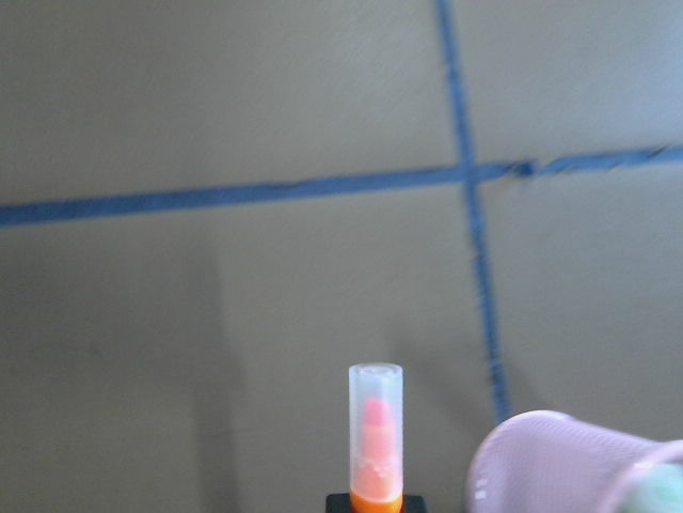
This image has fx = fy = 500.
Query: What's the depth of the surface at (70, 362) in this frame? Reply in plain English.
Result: 8.2 in, roughly.
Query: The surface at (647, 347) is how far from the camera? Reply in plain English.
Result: 10.1 in, roughly.
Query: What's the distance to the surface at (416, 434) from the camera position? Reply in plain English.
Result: Roughly 9.1 in from the viewpoint.
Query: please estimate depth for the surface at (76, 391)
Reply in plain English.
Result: I'd estimate 8.2 in.
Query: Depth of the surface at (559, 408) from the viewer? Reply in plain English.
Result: Looks like 9.6 in.
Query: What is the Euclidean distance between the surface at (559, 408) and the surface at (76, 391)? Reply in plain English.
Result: About 8.7 in.
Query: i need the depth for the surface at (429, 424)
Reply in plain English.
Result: Roughly 9.1 in from the viewpoint.
